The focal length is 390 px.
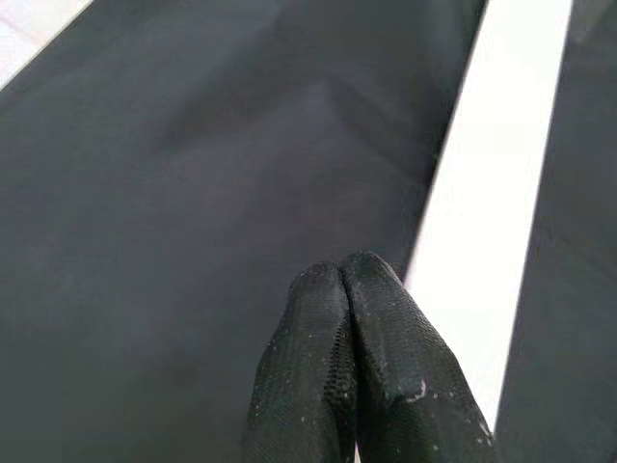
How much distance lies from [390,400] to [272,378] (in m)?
0.018

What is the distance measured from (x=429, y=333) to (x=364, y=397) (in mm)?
15

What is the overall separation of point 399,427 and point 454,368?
13 millimetres

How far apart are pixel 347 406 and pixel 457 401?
0.016 m

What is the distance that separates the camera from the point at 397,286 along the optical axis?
0.075m

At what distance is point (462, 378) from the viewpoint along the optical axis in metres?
0.060

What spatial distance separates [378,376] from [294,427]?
1.5 cm

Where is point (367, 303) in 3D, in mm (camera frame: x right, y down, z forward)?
(11, 13, 70)

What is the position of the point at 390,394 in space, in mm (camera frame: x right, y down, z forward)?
(12, 24, 57)

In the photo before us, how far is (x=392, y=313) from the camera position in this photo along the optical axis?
67 mm

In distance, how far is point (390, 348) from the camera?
0.061 metres

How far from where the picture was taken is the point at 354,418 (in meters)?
0.062

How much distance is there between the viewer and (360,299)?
0.072 meters

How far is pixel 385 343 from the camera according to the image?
0.203 ft

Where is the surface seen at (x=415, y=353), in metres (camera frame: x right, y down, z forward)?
(0.017, 0.019, 0.060)

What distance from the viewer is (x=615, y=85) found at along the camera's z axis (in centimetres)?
17.9

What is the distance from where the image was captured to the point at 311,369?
5.8 centimetres
